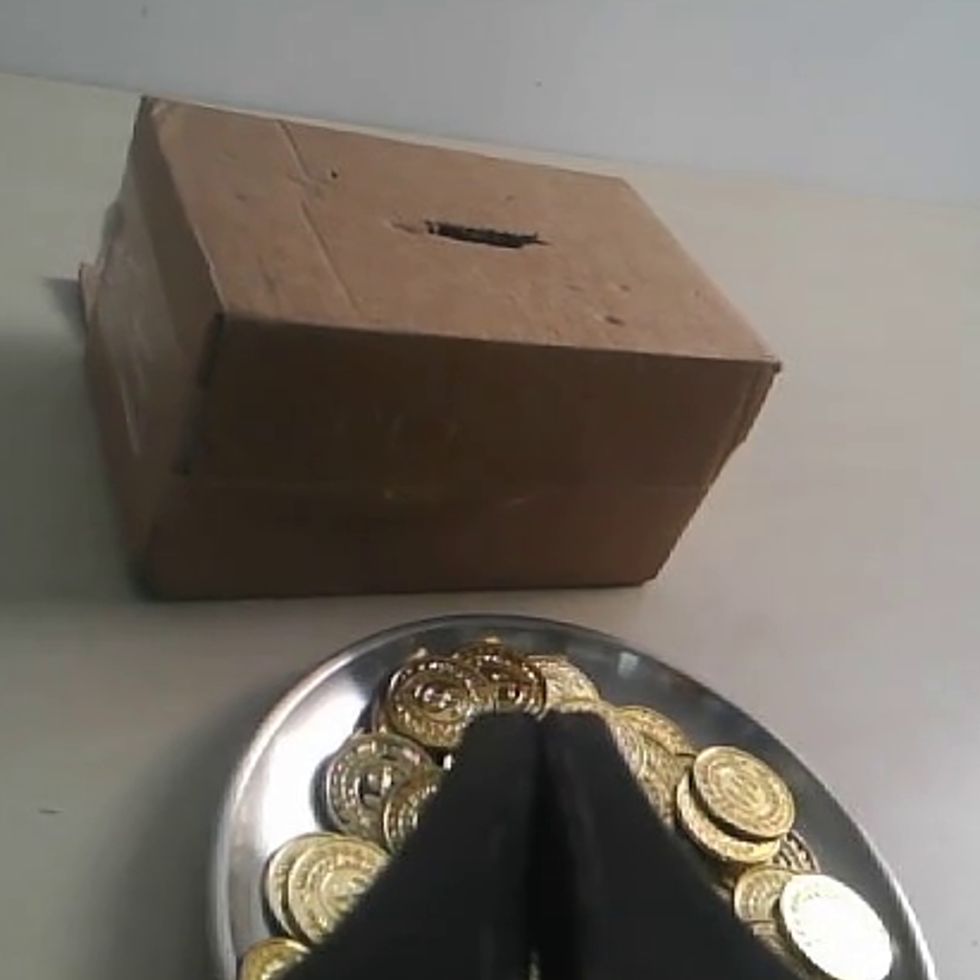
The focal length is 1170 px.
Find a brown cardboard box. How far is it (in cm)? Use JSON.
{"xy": [394, 368], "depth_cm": 33.3}
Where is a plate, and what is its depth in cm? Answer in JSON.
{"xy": [268, 809], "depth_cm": 30.5}
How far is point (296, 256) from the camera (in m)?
0.341
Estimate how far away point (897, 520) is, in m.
0.567
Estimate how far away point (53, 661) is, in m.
0.332
